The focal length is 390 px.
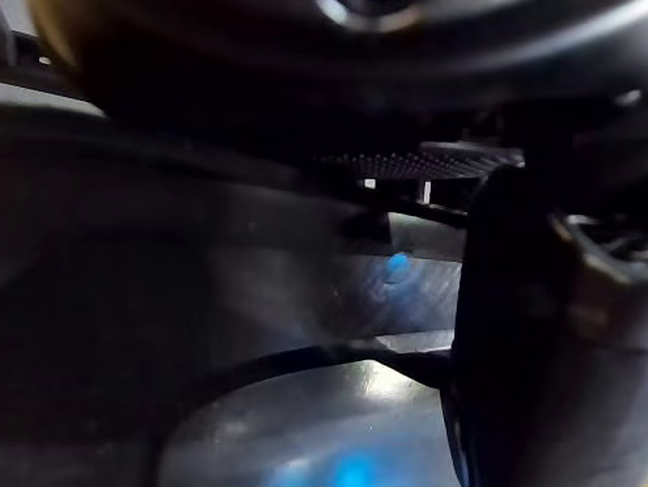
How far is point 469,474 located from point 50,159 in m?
0.095

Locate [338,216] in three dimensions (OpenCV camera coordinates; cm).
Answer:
(0.3, -0.5, 8.1)

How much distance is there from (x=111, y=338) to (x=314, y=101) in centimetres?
5.7

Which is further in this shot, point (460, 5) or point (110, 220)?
point (110, 220)

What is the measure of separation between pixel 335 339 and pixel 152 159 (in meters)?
0.054

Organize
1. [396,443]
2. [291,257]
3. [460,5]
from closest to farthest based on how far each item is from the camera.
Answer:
1. [460,5]
2. [291,257]
3. [396,443]

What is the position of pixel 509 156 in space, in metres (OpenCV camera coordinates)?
(0.035, -0.016, 0.073)

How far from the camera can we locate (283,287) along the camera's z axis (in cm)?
7.7

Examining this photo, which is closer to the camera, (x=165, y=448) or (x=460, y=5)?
(x=460, y=5)

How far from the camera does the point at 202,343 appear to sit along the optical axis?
0.074 m

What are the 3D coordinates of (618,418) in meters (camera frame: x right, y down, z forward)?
(0.047, 0.028, 0.056)

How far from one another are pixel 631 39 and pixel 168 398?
91 mm

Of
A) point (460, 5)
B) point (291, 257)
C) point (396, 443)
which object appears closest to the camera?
point (460, 5)

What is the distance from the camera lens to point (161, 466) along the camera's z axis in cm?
10.1

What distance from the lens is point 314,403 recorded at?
0.343ft

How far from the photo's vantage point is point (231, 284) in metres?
0.073

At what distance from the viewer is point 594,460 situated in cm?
5.6

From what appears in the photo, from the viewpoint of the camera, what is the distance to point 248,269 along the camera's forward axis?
7.4cm

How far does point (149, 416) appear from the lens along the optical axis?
80 millimetres

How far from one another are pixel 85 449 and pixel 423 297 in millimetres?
90

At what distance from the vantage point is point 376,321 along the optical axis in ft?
0.295

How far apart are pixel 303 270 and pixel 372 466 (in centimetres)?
6.8
